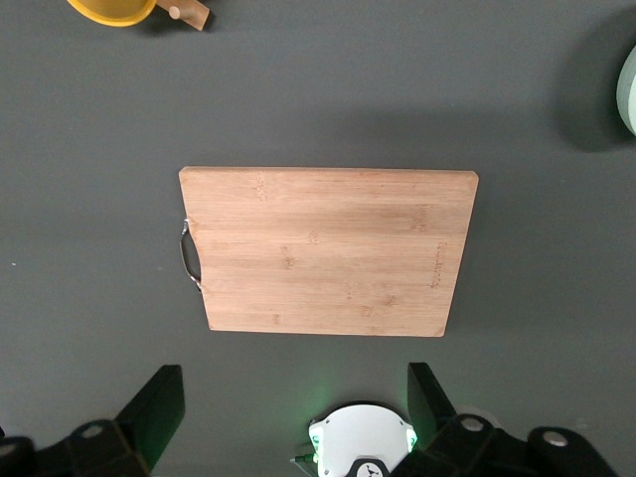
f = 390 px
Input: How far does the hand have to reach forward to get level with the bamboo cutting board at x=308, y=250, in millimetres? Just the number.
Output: 311
